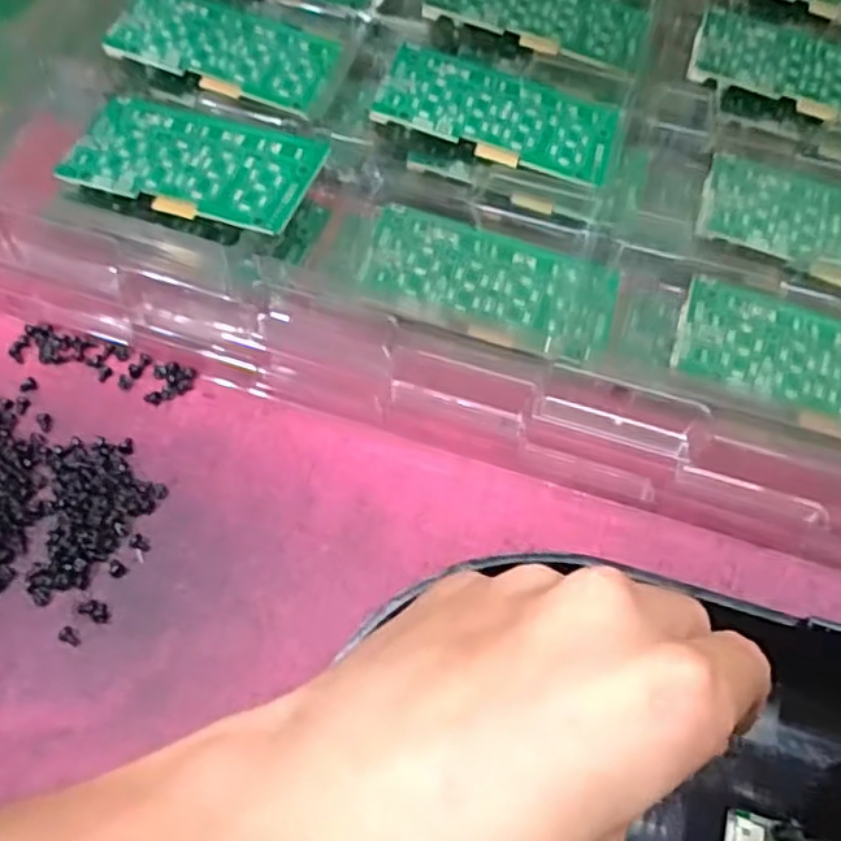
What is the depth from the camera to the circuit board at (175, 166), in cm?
30.1
